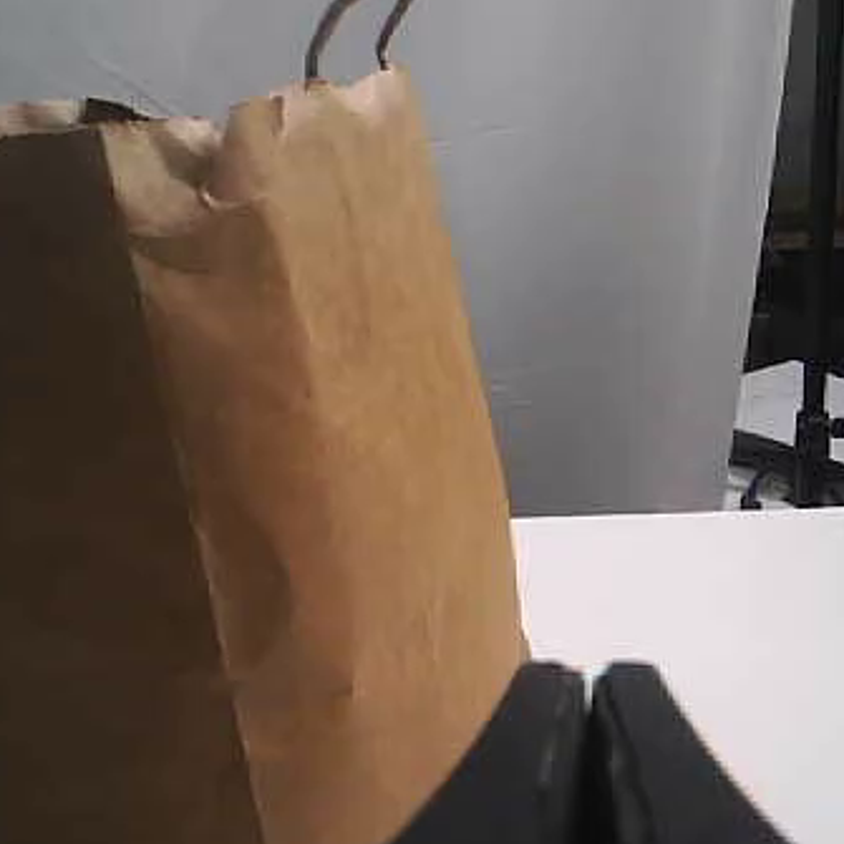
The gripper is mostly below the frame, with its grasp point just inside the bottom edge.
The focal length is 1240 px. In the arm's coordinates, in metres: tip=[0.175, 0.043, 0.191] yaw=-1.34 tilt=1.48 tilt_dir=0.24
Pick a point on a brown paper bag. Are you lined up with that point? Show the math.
Brown paper bag: at (147, 547)
Going straight down, the gripper lands: below the image
Gap right in the image ≈ -0.089 m
Gap up in the image ≈ 0.131 m
Image right, in the arm's axes = (cos(yaw), sin(yaw)) = (cos(-1.34), sin(-1.34)) = (0.229, -0.973)
Image up, in the arm's axes = (-sin(yaw), cos(yaw)) = (0.973, 0.229)
Move = gap right * image right + gap up * image up = -0.089 * (0.229, -0.973) + 0.131 * (0.973, 0.229) = (0.107, 0.117) m
Goal = tip + move = (0.175, 0.043) + (0.107, 0.117) = (0.282, 0.160) m
Distance to move = sqrt(0.107^2 + 0.117^2) = 0.159 m
Lined up (within 0.02 m)? 0.159 >= 0.02, so no
